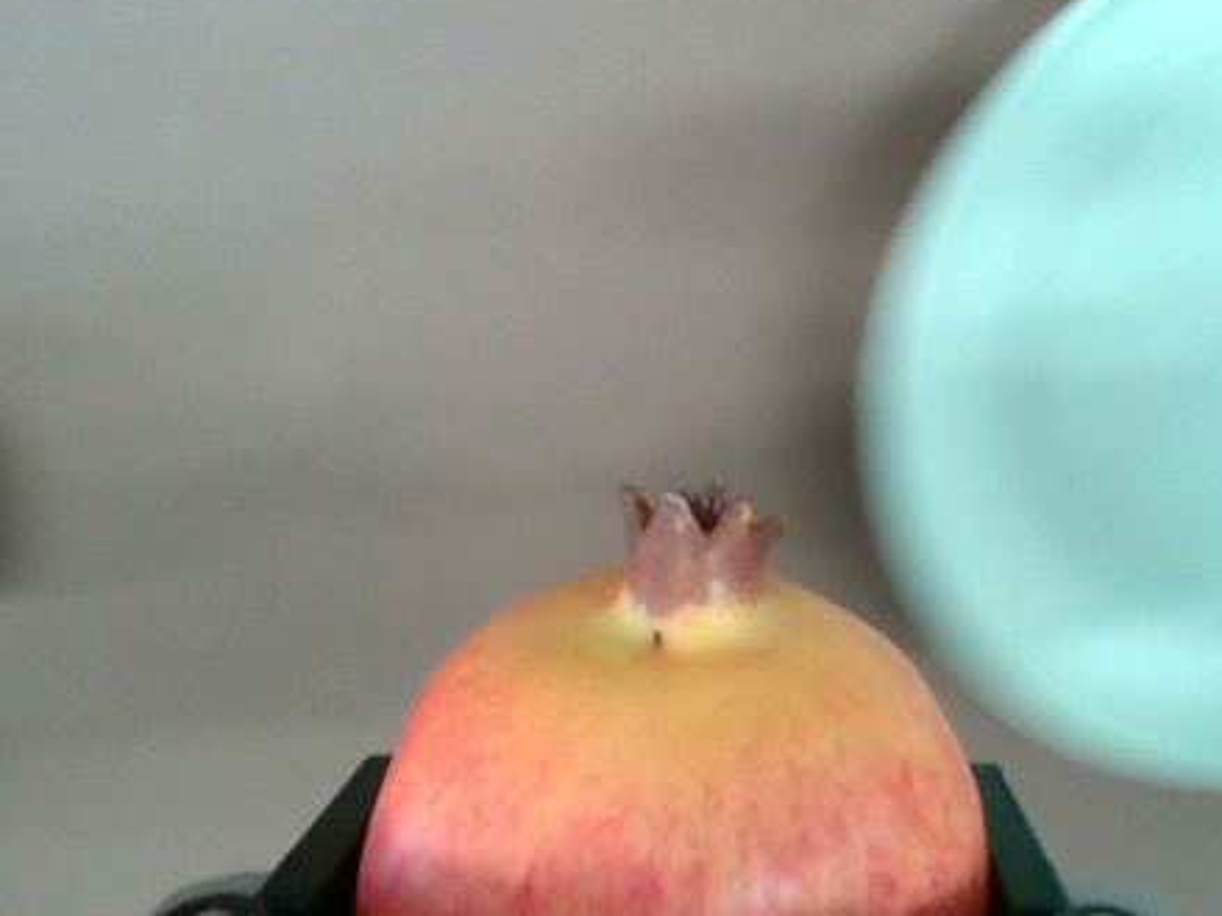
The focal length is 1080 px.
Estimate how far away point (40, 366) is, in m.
0.26
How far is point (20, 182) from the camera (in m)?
0.25
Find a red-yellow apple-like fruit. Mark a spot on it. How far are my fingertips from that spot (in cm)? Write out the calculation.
Where the fingertips would meet: at (693, 800), depth ≈ 16.4 cm
Red-yellow apple-like fruit: at (680, 828), depth ≈ 10.2 cm
Ahead = object depth − fingertip depth = 10.2 − 16.4 = -6.2 cm
Right of the fingertips ≈ 0.3 cm
Down from the fingertips ≈ -2.0 cm
Total distance = √(ahead² + right² + down²) = √((-6.2)² + 0.3² + (-2.0)²) = 6.5 cm
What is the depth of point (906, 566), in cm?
28.3
